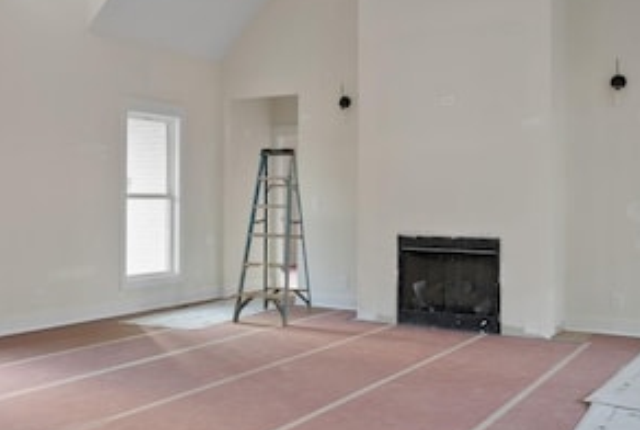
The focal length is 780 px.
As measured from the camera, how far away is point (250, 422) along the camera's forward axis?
4.33 m

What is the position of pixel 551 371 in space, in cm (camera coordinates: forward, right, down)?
(582, 163, 111)

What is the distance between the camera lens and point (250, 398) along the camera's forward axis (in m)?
4.84

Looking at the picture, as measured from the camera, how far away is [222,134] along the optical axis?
9.32 meters

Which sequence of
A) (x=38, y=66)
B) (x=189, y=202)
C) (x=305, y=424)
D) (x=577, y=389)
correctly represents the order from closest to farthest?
(x=305, y=424) → (x=577, y=389) → (x=38, y=66) → (x=189, y=202)

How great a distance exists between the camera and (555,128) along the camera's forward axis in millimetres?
7310

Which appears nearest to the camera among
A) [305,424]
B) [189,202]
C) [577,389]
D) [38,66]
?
[305,424]

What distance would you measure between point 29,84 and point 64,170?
0.87 metres

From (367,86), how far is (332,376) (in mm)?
3428

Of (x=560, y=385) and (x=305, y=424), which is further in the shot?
(x=560, y=385)

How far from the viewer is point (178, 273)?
8727 millimetres

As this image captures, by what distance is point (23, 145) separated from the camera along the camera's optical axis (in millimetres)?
6779

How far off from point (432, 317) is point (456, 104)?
2.02m

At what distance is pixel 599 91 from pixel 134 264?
4915mm

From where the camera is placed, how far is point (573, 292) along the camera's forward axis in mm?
7682

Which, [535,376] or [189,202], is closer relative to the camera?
[535,376]

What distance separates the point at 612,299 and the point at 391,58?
3052 millimetres

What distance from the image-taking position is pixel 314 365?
19.1ft

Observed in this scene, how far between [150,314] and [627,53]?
5219mm

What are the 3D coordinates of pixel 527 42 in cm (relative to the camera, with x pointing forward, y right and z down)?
(714, 182, -153)

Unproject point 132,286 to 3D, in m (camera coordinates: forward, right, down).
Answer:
(8.06, -1.97, 0.74)

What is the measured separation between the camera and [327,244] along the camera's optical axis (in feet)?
29.2

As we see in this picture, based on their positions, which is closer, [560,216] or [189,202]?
[560,216]
